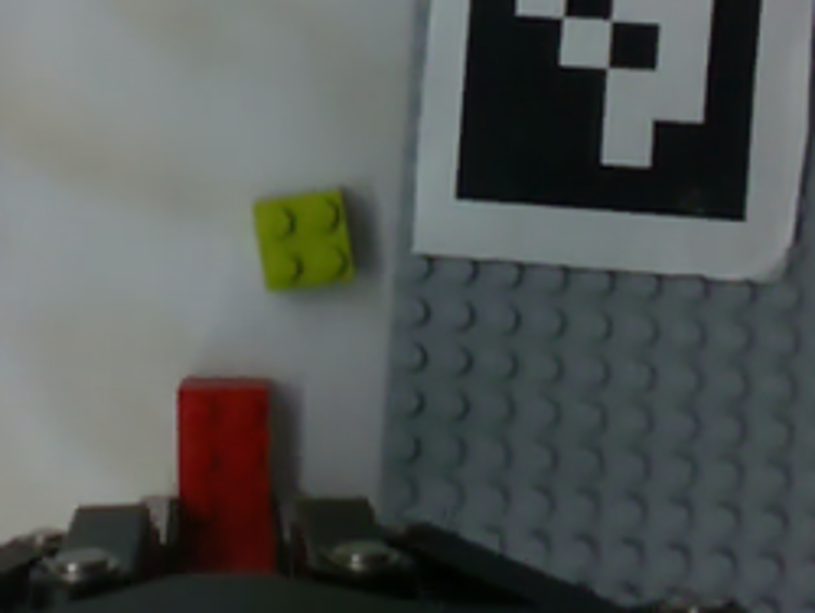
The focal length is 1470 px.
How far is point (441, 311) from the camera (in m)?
0.26
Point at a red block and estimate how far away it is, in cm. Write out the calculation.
Pixel: (226, 441)
Edges: (179, 478), (267, 474)
Size in pixels = √((267 − 179)² + (478 − 474)²) = 88 px
Real size ≈ 1.5 cm
Distance from the camera = focal length × real size / size in pixels = 1470 × 1.5 / 88 = 25.1 cm
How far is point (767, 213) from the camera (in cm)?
25.8
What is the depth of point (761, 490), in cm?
26.0
